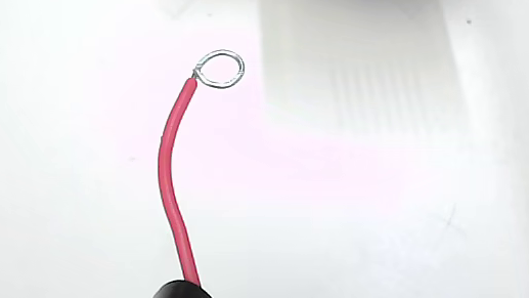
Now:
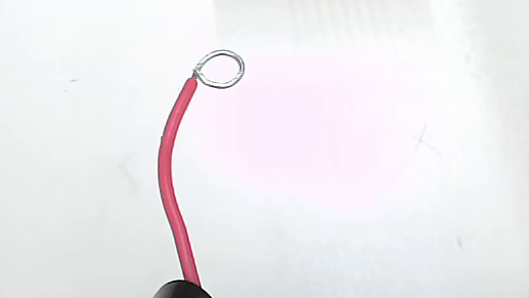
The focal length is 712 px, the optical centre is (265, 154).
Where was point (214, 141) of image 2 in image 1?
[261, 218]
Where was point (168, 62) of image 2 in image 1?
[221, 143]
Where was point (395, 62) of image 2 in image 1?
[428, 148]
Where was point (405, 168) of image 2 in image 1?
[432, 247]
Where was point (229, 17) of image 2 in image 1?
[278, 102]
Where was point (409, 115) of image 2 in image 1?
[438, 198]
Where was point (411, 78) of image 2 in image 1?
[442, 163]
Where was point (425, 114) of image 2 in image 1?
[452, 197]
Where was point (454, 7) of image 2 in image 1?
[485, 95]
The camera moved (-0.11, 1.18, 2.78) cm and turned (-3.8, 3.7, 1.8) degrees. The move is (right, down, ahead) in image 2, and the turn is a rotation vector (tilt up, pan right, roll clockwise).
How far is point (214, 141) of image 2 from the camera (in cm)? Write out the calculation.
Match in image 1: (261, 218)
Lens distortion: small
Corrected for the turn = (261, 218) rotated by (3.8, -3.7, -1.8) degrees = (216, 172)
Shift in y = 172 - 141 = 31 px
Pixels from centre = 172 - 154 = 18 px
Depth = (focal length · move down - pixels from centre · move ahead) / shift = (712 · 1.18 - 18 · 2.78) / 31 = (840.16 - 50.04) / 31 = 790.12 / 31 = 25.5 cm
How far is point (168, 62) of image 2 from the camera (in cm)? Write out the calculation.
Match in image 1: (221, 143)
Lens distortion: small
Corrected for the turn = (221, 143) rotated by (3.8, -3.7, -1.8) degrees = (173, 98)
Shift in y = 98 - 62 = 36 px
Pixels from centre = 98 - 154 = -56 px
Depth = (focal length · move down - pixels from centre · move ahead) / shift = (712 · 1.18 - (-56) · 2.78) / 36 = (840.16 - (-155.68)) / 36 = 995.84 / 36 = 27.7 cm
